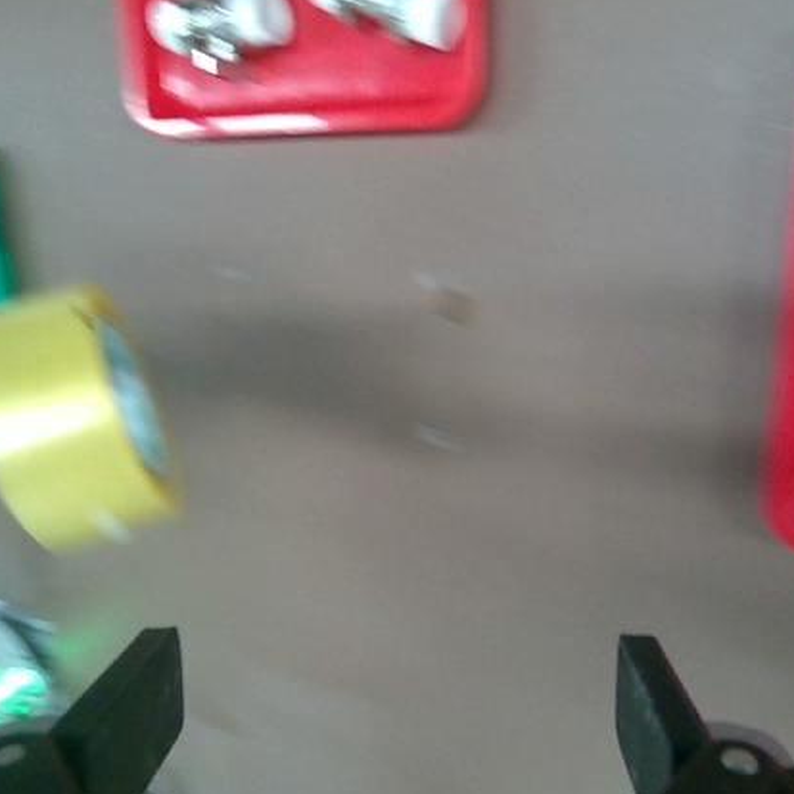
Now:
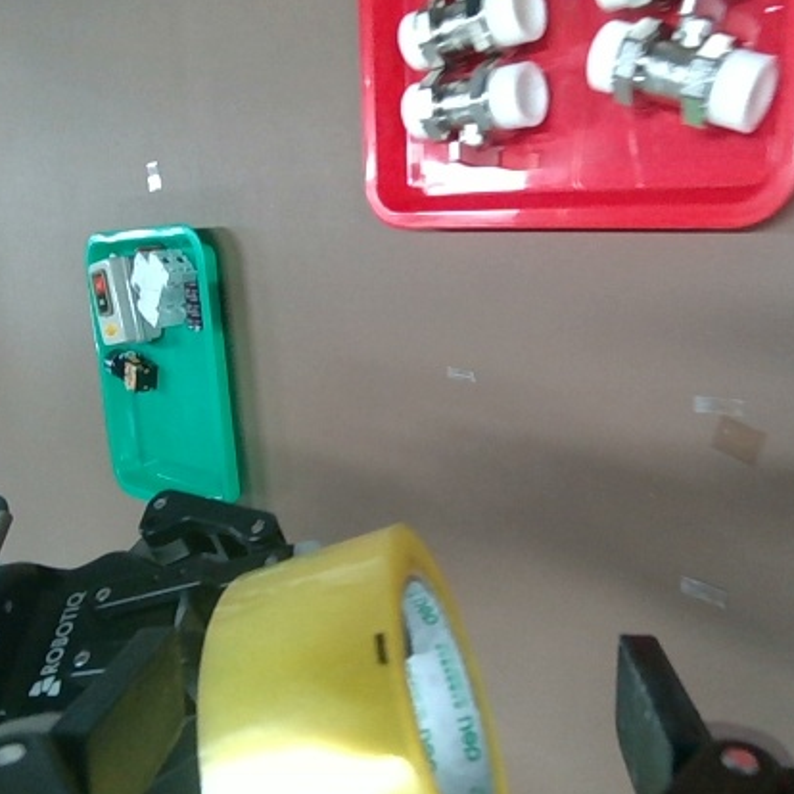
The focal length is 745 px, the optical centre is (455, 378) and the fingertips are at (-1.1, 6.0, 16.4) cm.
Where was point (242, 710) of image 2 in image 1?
out of view
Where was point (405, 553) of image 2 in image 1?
[99, 302]
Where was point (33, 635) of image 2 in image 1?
out of view
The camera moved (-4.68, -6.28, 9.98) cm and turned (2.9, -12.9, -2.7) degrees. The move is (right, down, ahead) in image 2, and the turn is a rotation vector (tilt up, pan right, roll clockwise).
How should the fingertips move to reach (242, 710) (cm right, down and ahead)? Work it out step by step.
Same point in image 1: out of view, so can't triangulate
Depth ≈ 15.7 cm
Right of the camera = (x - centre x) * depth / focal length = (242 - 455) * 15.7 / 745 = -4.5 cm
Down from the camera = (y - centre y) * depth / focal length = (710 - 378) * 15.7 / 745 = 7.0 cm
Offset = (right, down, depth) - fingertips = (-4.5, 7.0, 15.7) - (-1.1, 6.0, 16.4) = (-3.4, 1.0, -0.7) cm
Would closing now pinch that exact spot? maybe
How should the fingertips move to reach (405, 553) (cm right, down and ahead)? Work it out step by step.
Same point in image 1: (99, 302)
Lens distortion: small
Corrected for the turn = (99, 302) rotated by (-2.9, 12.9, 2.7) degrees = (292, 333)
Parallax in y = 333 - 553 = -220 px
Pixels from centre = 333 - 378 = -45 px
Depth = (focal length * move down - pixels from centre * move ahead) / parallax = (745 * (-6.28) - (-45) * 9.98) / (-220) = (-4678.6 - (-449.1)) / (-220) = -4229.5 / (-220) = 19.2 cm
Right of the camera = (x - centre x) * depth / focal length = (405 - 455) * 19.2 / 745 = -1.3 cm
Down from the camera = (y - centre y) * depth / focal length = (553 - 378) * 19.2 / 745 = 4.5 cm
Offset = (right, down, depth) - fingertips = (-1.3, 4.5, 19.2) - (-1.1, 6.0, 16.4) = (-0.2, -1.5, 2.8) cm
Would closing now pinch that exact spot? no
